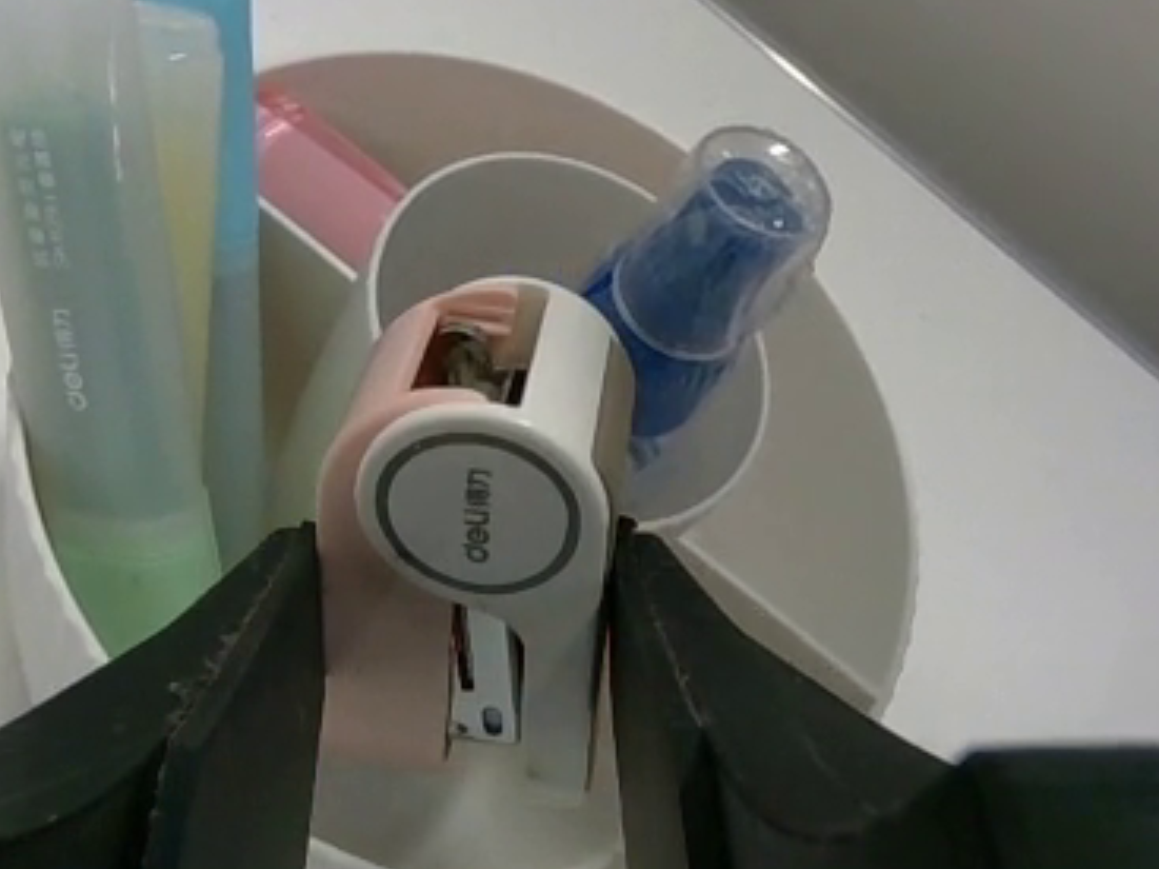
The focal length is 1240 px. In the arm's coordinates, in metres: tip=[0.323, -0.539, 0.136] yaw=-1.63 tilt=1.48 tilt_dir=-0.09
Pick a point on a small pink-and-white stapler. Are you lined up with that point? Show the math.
Small pink-and-white stapler: pixel (484, 516)
Going straight down, the gripper lands at: (467, 566)
Offset right in the picture ~ -0.007 m
Offset up in the picture ~ -0.007 m (measured in the arm's xy plane; from this camera angle, the point appears above the landing spot)
Picture right, in the arm's axes = (cos(yaw), sin(yaw)) = (cos(-1.63), sin(-1.63)) = (-0.059, -0.998)
Picture up, in the arm's axes = (-sin(yaw), cos(yaw)) = (0.998, -0.059)
Move = offset right * picture right + offset up * picture up = -0.007 * (-0.059, -0.998) + (-0.007) * (0.998, -0.059) = (-0.007, 0.007) m
Goal = tip + move = (0.323, -0.539) + (-0.007, 0.007) = (0.316, -0.532) m
Length of the move = sqrt((-0.007)**2 + 0.007**2) = 0.010 m
Lined up (within 0.02 m)? 0.010 < 0.02, so yes
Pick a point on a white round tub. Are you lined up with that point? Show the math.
White round tub: pixel (866, 510)
Going straight down, the gripper lands at: (467, 566)
Offset right in the picture ~ 0.085 m
Offset up in the picture ~ 0.041 m
Picture right, in the arm's axes = (cos(yaw), sin(yaw)) = (cos(-1.63), sin(-1.63)) = (-0.059, -0.998)
Picture up, in the arm's axes = (-sin(yaw), cos(yaw)) = (0.998, -0.059)
Move = offset right * picture right + offset up * picture up = 0.085 * (-0.059, -0.998) + 0.041 * (0.998, -0.059) = (0.036, -0.087) m
Goal = tip + move = (0.323, -0.539) + (0.036, -0.087) = (0.359, -0.626) m
Length of the move = sqrt(0.036**2 + (-0.087)**2) = 0.094 m
Lined up (within 0.02 m)? 0.094 >= 0.02, so no
